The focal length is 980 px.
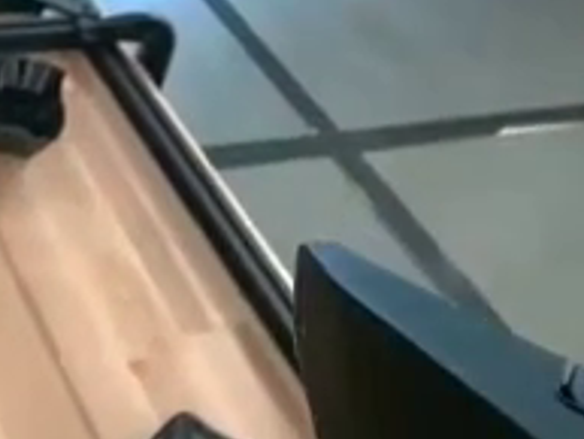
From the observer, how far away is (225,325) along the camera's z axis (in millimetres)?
616

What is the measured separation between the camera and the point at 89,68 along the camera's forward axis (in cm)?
75.6

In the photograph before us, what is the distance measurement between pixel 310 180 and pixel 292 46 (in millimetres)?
531

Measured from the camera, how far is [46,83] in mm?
672

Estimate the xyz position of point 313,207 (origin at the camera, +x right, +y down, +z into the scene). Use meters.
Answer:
(0.033, -0.027, 2.137)

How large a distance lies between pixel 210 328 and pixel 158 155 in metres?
0.15

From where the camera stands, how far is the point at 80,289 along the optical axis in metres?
0.59

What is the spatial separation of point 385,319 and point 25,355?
0.48 meters

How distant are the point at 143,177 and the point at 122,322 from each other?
0.446 feet

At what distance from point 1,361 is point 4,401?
0.03m

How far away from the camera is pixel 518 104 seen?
2.77 meters

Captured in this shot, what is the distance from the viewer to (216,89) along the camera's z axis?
233.1 centimetres

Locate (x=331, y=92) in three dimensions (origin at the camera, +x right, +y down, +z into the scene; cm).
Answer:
(8.5, -31.4, 249.4)

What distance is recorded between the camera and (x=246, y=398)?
0.58 metres

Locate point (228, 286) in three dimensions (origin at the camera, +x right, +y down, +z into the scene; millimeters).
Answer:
(-43, 42, 643)

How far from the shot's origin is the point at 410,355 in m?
0.09

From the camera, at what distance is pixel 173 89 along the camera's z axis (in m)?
2.27
